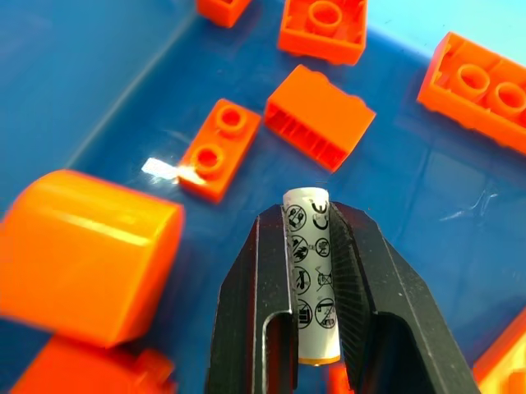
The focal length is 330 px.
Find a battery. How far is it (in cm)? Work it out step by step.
Position in the image: (311, 276)
Opposite edges: (305, 188), (318, 364)
Size in pixels = √((318 - 305)² + (364 - 188)²) = 176 px
Physical size ≈ 4.8 cm
Depth = focal length · physical size / size in pixels = 330 · 4.8 / 176 = 9.0 cm
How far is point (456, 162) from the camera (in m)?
0.131
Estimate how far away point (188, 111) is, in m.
0.123
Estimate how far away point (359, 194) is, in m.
0.122
